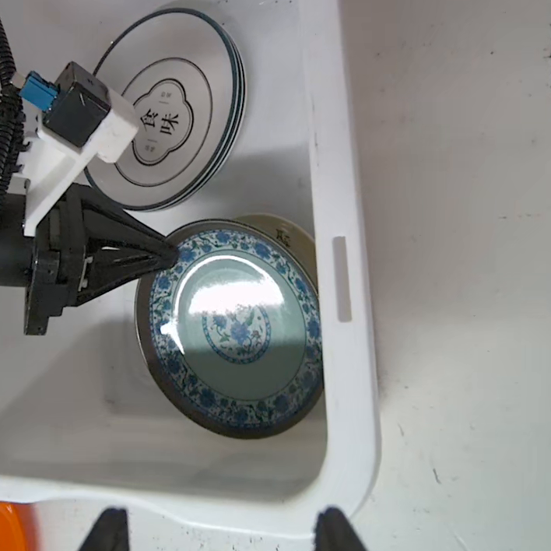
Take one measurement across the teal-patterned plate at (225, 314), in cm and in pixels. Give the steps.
Physical size ≈ 14.5 cm
Opposite edges: (223, 220), (234, 436)
Size in the image = √((234 - 223)² + (436 - 220)²) = 216 px
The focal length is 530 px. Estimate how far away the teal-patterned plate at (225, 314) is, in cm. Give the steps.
Distance = focal length · physical size / size in the image = 530 · 14.5 / 216 = 35.6 cm
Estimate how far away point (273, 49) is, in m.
0.457
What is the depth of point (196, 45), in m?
0.472
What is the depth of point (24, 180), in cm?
31.8
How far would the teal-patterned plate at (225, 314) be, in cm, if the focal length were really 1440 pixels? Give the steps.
Distance = focal length · physical size / size in the image = 1440 · 14.5 / 216 = 96.7 cm
